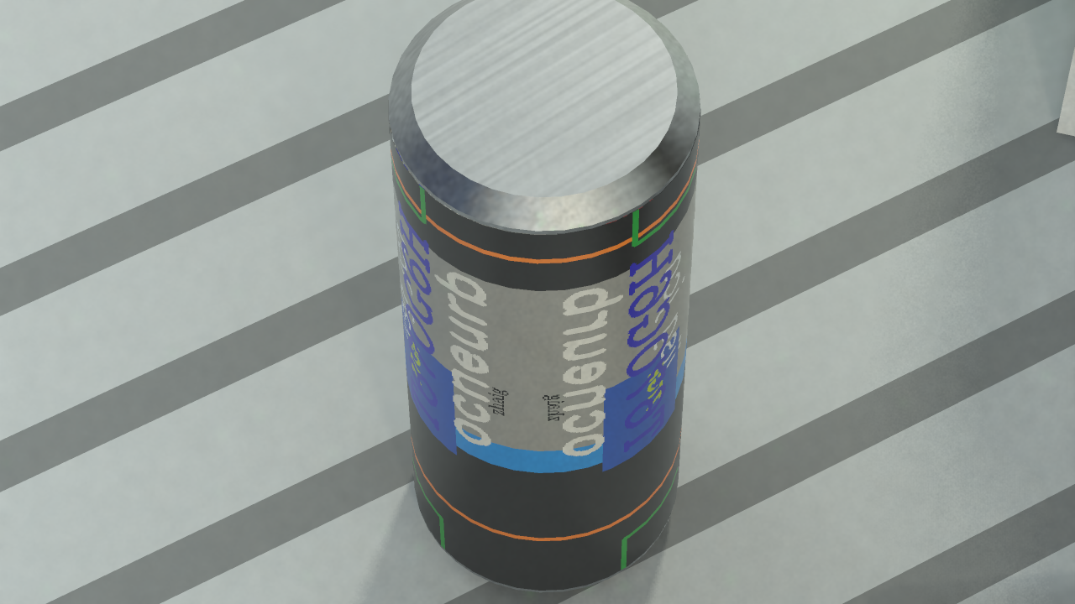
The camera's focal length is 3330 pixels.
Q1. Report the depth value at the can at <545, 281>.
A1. Approx. 563 mm.

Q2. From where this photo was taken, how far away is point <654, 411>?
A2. Approx. 616 mm.

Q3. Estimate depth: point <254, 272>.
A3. Approx. 703 mm.

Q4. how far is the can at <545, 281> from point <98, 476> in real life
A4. Approx. 150 mm.

